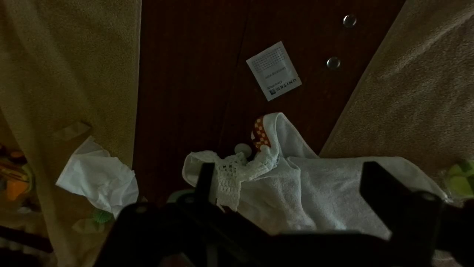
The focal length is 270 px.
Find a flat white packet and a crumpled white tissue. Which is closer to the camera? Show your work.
Flat white packet: pixel (273, 71), depth ≈ 45.0 cm
Crumpled white tissue: pixel (100, 177), depth ≈ 52.6 cm
Depths: 45.0 < 52.6
Closer: flat white packet
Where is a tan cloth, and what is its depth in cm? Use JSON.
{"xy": [419, 92], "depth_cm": 44.5}
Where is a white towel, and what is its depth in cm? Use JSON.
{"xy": [322, 191], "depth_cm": 53.0}
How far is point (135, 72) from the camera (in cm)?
46.8
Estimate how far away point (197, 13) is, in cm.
41.9
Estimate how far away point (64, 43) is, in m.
0.45
